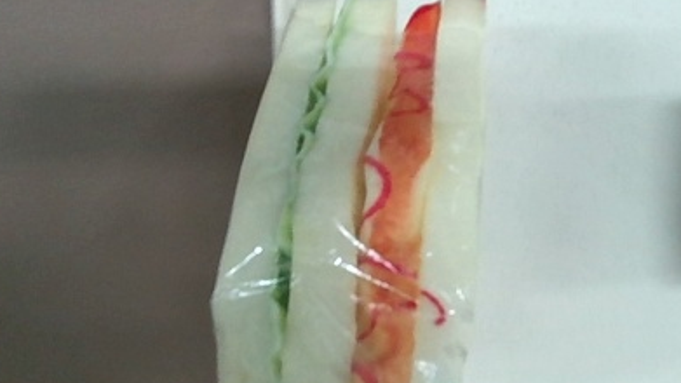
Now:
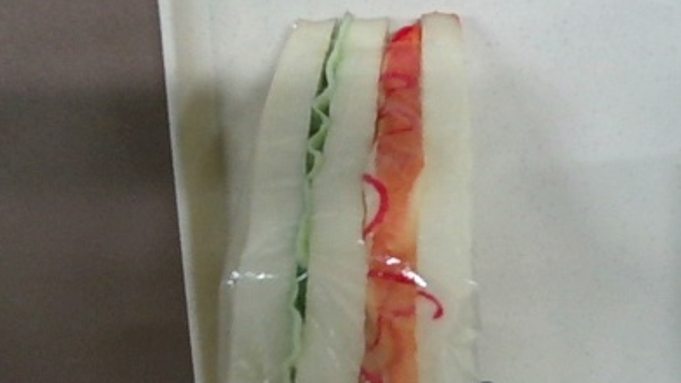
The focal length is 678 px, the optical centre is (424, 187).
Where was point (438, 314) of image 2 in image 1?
moved
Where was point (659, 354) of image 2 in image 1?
[639, 251]
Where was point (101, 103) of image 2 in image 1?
[221, 39]
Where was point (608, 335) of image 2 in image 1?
[600, 234]
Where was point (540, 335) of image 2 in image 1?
[547, 232]
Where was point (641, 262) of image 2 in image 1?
[628, 177]
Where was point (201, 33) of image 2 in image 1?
out of view
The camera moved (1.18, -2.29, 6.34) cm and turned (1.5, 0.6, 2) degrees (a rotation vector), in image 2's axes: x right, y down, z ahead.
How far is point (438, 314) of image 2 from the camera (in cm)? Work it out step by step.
Same point in image 1: it moved, so can't triangulate
Depth ~ 13.9 cm
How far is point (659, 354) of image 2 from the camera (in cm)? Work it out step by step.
Same point in image 1: (639, 251)
Lens distortion: small
Without the rotation = (639, 251) rotated by (-1.5, -0.6, -2) degrees = (634, 261)
Parallax in y = 261 - 354 = -93 px
Pixels from centre = 261 - 187 = 74 px
Depth = (focal length * move down - pixels from centre * move ahead) / parallax = (678 * (-2.29) - 74 * 6.34) / (-93) = (-1552.62 - 469.16) / (-93) = -2021.78 / (-93) = 21.7 cm
